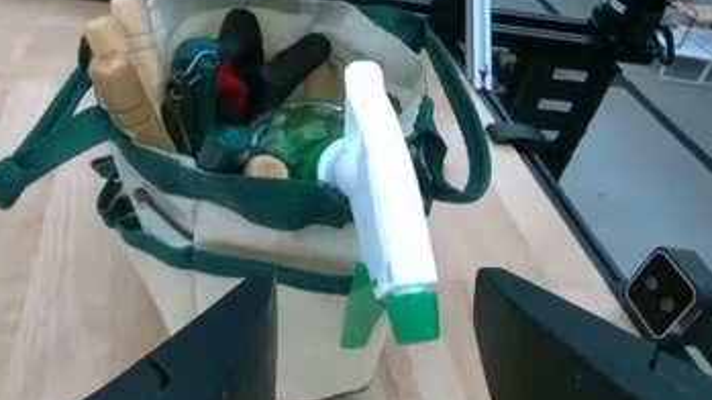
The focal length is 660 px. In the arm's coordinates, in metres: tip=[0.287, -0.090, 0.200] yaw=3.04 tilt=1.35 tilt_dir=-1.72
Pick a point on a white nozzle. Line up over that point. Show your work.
White nozzle: at (380, 203)
Spot straight below the gripper: below the picture
Error right in the picture: about 0.020 m
Error up in the picture: about 0.082 m
Picture right, in the arm's axes = (cos(yaw), sin(yaw)) = (cos(3.04), sin(3.04)) = (-0.995, 0.101)
Picture up, in the arm's axes = (-sin(yaw), cos(yaw)) = (-0.101, -0.995)
Move = error right * picture right + error up * picture up = 0.020 * (-0.995, 0.101) + 0.082 * (-0.101, -0.995) = (-0.028, -0.080) m
Goal = tip + move = (0.287, -0.090) + (-0.028, -0.080) = (0.259, -0.170) m
Length of the move = sqrt((-0.028)^2 + (-0.080)^2) = 0.085 m
Already lined up (within 0.02 m)? 0.085 >= 0.02, so no
